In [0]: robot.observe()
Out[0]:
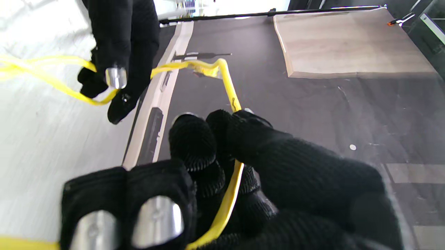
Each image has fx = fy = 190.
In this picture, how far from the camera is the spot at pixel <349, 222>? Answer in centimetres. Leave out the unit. 4.7
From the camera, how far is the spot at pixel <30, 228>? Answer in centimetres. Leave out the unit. 26.4
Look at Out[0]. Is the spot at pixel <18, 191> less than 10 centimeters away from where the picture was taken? no
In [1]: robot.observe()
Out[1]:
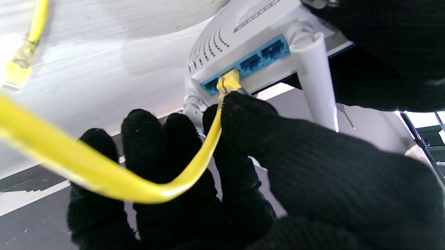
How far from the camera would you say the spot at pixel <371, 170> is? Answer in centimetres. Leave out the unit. 4.5
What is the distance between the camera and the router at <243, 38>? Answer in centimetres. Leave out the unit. 10.6
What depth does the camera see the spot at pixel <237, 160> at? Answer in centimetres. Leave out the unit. 10.8
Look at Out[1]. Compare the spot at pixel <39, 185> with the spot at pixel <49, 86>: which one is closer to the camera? spot at pixel <49, 86>
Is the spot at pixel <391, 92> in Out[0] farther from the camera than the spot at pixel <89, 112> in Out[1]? yes
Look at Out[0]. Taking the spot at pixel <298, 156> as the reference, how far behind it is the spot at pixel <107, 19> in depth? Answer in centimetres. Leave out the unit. 7.7
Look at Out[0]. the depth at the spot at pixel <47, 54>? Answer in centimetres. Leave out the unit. 29.9
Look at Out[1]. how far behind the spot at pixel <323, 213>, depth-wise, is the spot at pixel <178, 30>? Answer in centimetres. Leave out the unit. 15.2
